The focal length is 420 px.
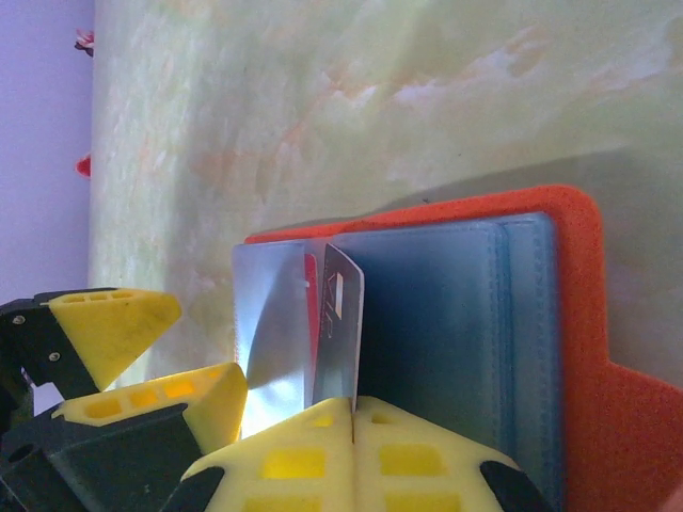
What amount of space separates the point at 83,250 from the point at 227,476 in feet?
2.127

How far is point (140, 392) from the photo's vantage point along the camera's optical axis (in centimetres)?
13.9

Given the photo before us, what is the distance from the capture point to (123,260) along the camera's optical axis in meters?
0.375

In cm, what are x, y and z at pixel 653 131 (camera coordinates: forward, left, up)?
(7.1, -5.4, 2.2)

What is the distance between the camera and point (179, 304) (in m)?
0.254

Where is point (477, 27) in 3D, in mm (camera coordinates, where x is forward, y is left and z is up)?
(98, -32, 55)

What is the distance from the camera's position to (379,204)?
0.404 feet

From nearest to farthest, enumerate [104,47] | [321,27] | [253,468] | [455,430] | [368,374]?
[253,468] → [455,430] → [368,374] → [321,27] → [104,47]

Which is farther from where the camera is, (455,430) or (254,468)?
(455,430)

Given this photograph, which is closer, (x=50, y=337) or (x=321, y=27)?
(x=321, y=27)

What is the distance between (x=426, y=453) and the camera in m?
0.070

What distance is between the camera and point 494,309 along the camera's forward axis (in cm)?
8.2

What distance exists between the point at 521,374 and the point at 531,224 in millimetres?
29

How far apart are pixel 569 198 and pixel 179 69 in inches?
10.21

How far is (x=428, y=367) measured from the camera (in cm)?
9.5

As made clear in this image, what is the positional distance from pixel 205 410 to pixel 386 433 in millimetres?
85

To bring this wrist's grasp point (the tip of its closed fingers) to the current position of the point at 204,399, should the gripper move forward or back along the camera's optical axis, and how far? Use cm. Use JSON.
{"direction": "forward", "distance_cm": 4.5}

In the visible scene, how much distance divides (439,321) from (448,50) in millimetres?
68

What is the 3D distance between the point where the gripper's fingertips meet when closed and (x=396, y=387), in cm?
1.6

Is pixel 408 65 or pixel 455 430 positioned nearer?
pixel 455 430

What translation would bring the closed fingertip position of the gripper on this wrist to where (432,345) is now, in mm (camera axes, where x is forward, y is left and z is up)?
(1, -18, 16)

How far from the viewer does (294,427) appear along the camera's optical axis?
77 mm

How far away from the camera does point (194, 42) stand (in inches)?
9.57

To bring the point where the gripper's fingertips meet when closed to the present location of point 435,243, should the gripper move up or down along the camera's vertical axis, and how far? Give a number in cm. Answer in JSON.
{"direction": "up", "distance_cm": 3.9}

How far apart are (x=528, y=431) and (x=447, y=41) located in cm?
9.2

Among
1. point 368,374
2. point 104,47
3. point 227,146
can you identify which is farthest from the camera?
point 104,47

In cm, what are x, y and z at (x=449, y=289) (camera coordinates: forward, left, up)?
(9.0, -2.3, -0.7)
